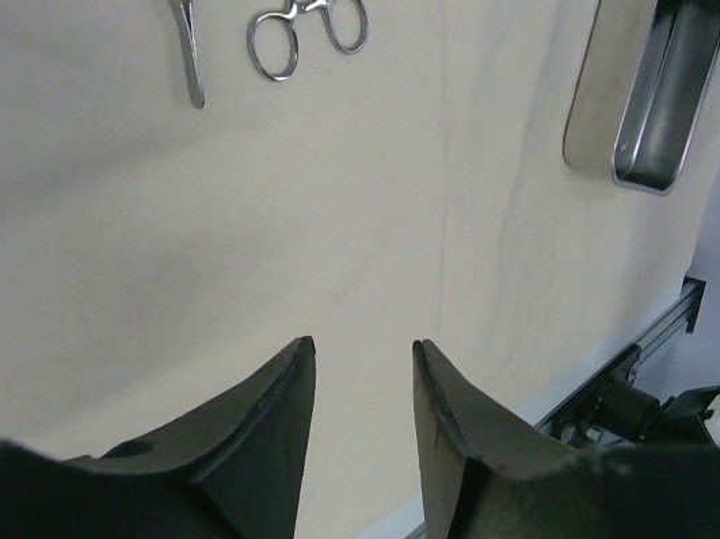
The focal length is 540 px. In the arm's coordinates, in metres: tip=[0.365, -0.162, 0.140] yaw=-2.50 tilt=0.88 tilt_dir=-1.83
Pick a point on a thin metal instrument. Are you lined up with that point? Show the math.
Thin metal instrument: at (319, 3)
Going straight down, the gripper lands at: (184, 248)
Gap right in the image ≈ 0.074 m
Gap up in the image ≈ 0.101 m
Image right, in the arm's axes = (cos(yaw), sin(yaw)) = (cos(-2.50), sin(-2.50)) = (-0.801, -0.598)
Image up, in the arm's axes = (-sin(yaw), cos(yaw)) = (0.598, -0.801)
Move = gap right × image right + gap up × image up = 0.074 × (-0.801, -0.598) + 0.101 × (0.598, -0.801) = (0.001, -0.125) m
Goal = tip + move = (0.365, -0.162) + (0.001, -0.125) = (0.366, -0.287) m
Length of the move = √(0.001² + (-0.125)²) = 0.125 m
Lined up (within 0.02 m)? 0.125 ≥ 0.02, so no
